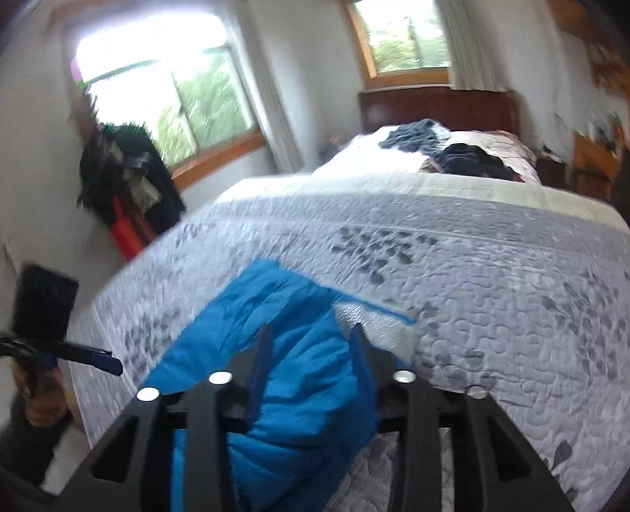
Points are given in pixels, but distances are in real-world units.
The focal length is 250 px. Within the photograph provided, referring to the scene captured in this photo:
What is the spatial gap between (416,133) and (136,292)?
237.4 centimetres

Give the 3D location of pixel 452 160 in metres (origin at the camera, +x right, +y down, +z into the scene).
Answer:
(0.473, -0.333, 0.726)

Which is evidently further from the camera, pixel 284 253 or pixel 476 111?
pixel 476 111

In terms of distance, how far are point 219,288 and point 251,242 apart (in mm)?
161

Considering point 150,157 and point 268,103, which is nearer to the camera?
point 150,157

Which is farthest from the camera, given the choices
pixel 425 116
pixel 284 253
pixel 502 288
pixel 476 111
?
pixel 425 116

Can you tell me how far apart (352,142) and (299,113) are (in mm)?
676

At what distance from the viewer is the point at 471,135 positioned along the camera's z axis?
1.833 metres

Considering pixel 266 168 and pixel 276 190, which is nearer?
pixel 276 190

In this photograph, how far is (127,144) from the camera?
911mm

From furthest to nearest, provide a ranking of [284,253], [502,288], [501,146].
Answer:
[501,146]
[284,253]
[502,288]

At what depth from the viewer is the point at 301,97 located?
2305 millimetres

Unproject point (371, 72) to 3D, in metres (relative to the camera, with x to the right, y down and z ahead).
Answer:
(0.641, -2.075, 2.214)

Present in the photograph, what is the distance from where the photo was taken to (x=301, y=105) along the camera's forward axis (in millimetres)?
2339

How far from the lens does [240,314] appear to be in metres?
0.269

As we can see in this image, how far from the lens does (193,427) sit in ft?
0.178

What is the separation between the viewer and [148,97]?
117.2 cm

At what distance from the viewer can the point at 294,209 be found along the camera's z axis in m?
0.693

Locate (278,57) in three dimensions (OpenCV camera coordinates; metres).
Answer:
(-0.351, -1.994, 1.895)

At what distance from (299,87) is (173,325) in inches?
105.79

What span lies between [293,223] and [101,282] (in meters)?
1.247

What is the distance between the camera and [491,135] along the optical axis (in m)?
1.739

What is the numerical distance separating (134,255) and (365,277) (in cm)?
117.6
